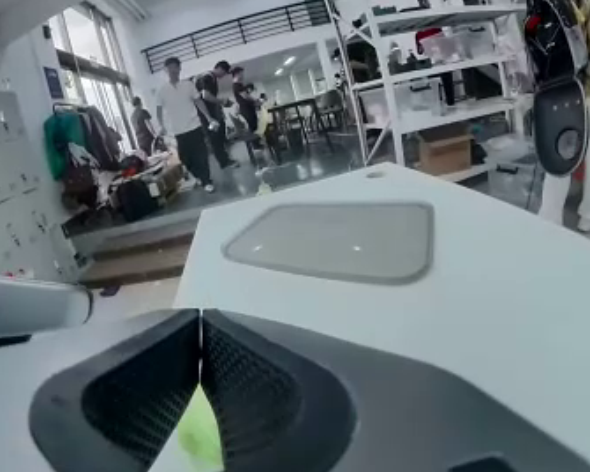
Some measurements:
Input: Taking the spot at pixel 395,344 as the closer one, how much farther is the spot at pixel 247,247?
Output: 22.8cm
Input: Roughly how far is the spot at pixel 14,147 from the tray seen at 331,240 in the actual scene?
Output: 234.0cm
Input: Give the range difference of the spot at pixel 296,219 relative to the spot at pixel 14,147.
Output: -61.4cm
